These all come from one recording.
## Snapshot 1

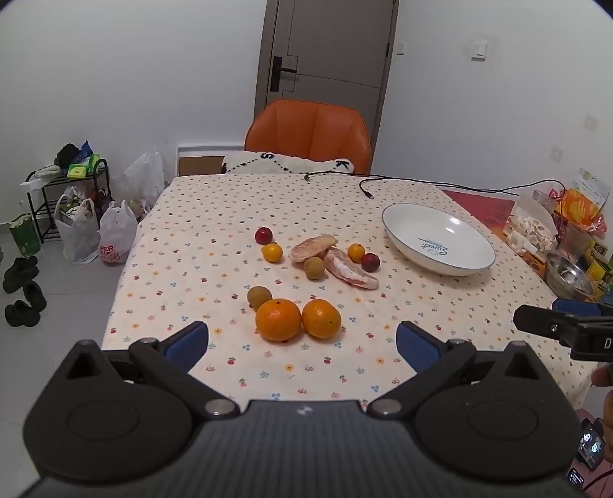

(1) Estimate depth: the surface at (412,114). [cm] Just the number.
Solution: 152.1
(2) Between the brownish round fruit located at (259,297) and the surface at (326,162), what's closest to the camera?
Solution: brownish round fruit located at (259,297)
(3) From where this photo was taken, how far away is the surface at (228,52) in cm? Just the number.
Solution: 138.5
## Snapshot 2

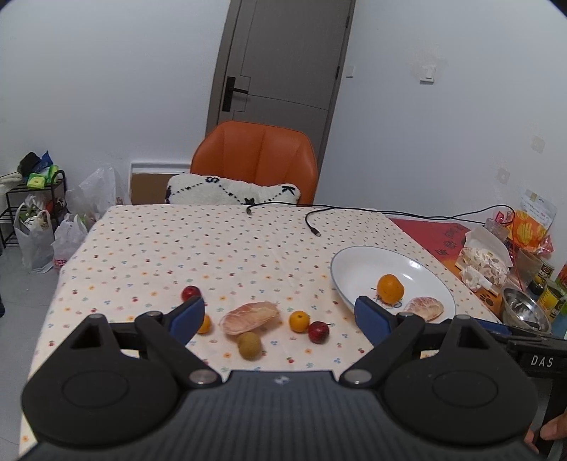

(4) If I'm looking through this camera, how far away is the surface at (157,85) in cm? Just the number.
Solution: 133.9
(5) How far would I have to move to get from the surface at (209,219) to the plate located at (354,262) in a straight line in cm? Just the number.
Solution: 29.5
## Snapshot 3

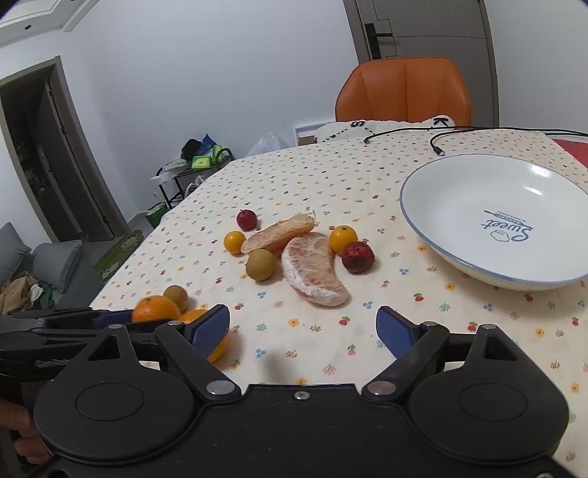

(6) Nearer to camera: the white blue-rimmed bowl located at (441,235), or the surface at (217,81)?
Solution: white blue-rimmed bowl located at (441,235)
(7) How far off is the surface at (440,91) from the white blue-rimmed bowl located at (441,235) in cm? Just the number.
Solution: 75.7
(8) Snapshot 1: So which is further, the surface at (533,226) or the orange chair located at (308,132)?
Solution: orange chair located at (308,132)
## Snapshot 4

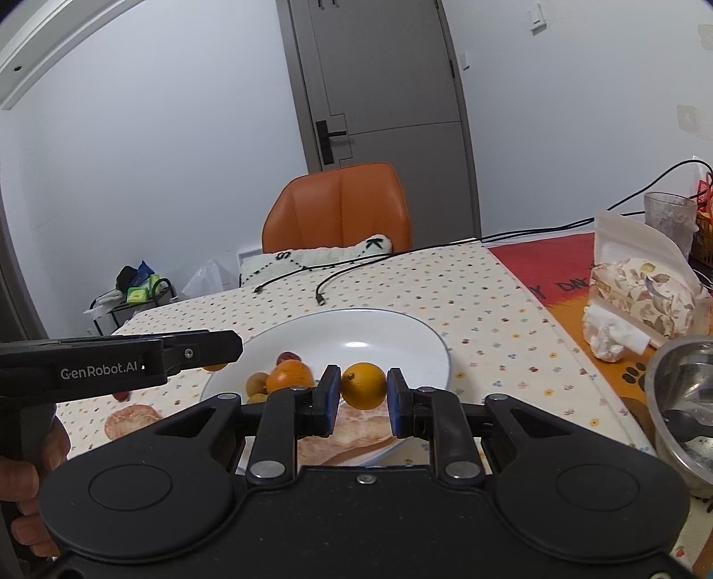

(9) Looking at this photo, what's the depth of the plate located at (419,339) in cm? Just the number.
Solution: 29.2
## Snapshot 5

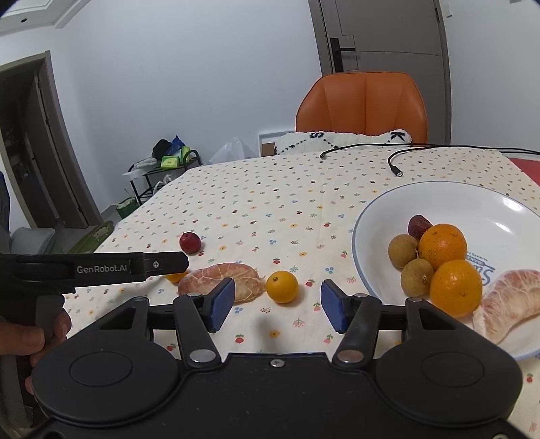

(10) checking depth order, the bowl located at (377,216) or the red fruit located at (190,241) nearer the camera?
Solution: bowl
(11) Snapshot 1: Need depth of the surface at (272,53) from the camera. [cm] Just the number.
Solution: 144.7
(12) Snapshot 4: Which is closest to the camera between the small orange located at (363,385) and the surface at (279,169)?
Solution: small orange located at (363,385)
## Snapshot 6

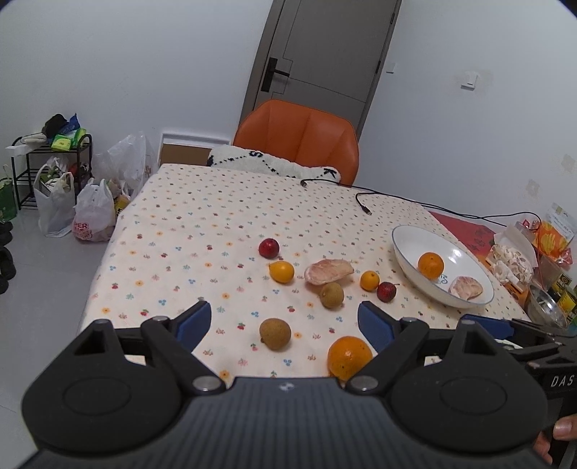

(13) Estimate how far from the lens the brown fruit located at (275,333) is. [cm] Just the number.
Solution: 21.7
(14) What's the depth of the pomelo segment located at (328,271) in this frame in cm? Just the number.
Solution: 30.3
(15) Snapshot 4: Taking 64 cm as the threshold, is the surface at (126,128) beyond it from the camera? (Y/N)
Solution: Y
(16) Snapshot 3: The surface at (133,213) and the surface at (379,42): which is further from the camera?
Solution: surface at (133,213)
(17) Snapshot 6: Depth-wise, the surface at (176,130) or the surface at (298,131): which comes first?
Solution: surface at (298,131)
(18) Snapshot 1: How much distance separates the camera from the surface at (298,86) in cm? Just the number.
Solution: 161.6
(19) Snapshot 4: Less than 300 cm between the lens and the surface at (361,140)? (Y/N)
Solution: Y
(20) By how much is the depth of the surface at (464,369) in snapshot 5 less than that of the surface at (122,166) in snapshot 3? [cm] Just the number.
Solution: 217.9
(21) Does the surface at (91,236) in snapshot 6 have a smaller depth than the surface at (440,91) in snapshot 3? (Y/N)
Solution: N
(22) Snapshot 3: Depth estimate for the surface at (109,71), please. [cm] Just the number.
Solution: 161.2
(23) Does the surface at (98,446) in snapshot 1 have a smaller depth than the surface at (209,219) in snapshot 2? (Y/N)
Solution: Y
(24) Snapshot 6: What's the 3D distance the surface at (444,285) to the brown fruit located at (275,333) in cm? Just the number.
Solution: 31.7
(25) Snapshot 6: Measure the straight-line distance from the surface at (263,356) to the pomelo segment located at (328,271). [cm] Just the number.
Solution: 12.9
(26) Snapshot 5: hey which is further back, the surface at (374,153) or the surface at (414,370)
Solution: surface at (374,153)
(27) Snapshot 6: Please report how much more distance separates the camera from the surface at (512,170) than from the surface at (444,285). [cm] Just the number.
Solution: 41.4
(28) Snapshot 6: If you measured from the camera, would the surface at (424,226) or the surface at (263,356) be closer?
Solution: surface at (263,356)
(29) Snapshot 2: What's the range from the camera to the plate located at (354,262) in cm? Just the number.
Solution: 42.4
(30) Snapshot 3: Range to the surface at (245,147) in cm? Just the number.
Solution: 191.0
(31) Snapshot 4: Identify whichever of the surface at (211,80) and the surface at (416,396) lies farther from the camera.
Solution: surface at (211,80)
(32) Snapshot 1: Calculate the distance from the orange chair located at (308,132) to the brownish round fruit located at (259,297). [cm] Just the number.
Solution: 94.9
